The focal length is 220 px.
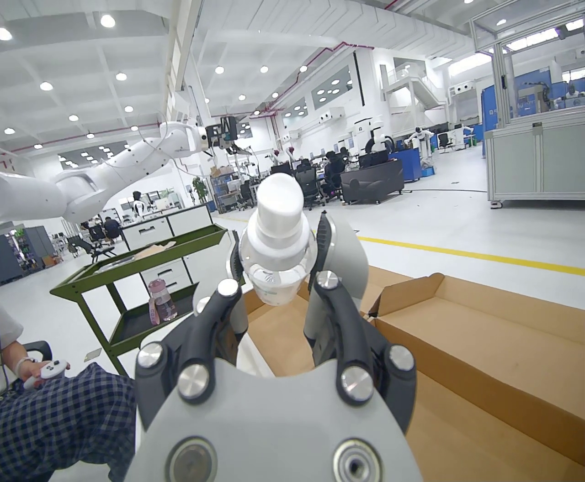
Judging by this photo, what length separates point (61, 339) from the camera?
195.4cm

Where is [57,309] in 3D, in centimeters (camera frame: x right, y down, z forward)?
(-290.1, 98.8, 265.9)

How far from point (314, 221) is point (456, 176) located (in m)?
3.212

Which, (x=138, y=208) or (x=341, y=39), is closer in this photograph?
(x=341, y=39)

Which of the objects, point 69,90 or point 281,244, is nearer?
point 281,244

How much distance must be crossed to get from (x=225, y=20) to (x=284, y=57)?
2.542m

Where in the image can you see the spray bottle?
(279, 218)

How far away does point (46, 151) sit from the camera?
18.545 ft

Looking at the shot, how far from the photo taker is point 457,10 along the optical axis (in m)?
4.428

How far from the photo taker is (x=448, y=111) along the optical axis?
22.983 feet

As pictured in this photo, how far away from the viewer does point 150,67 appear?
4.512 meters

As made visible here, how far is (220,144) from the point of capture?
64.3 centimetres

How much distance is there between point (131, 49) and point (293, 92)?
4.613 m

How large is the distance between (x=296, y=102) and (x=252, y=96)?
1.458m

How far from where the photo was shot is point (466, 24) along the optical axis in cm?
499.1

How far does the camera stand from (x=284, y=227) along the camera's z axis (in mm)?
84

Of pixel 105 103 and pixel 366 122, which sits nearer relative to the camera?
pixel 366 122

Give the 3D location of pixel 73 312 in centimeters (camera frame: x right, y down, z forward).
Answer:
(-250.6, 95.5, 249.5)
